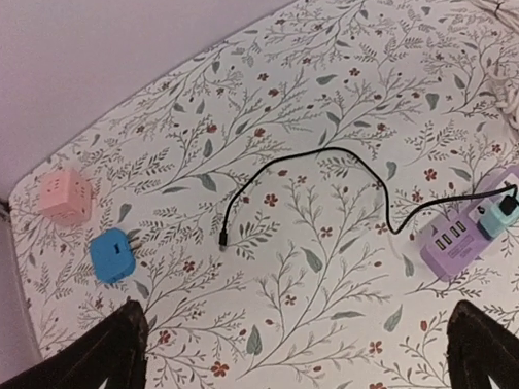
If the camera image were flipped horizontally, on which side of the pink cube at <63, 195> would the plug appear, right or left?
[a] right [b] left
b
Could a small leftward step, from the camera's view, help line the gripper up with the plug?
[a] no [b] yes
a
If only the gripper can be moved, which way, right or left, should it go in the camera image to line up with the pink cube at <63, 195>?
[a] left [b] right
a
